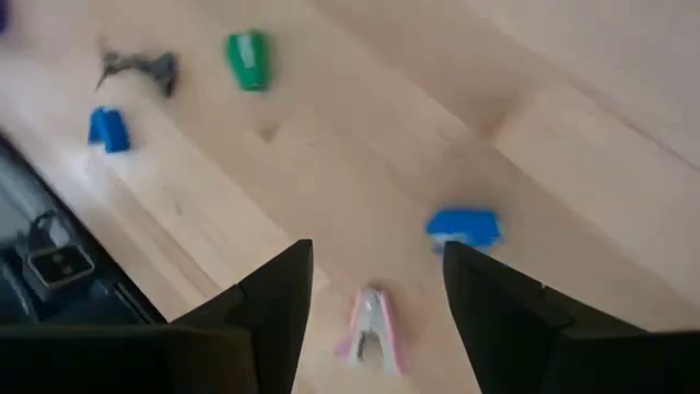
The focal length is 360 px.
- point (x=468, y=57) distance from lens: 19.0 centimetres.
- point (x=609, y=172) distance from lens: 17.4 centimetres.
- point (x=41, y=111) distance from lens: 37.8 centimetres.
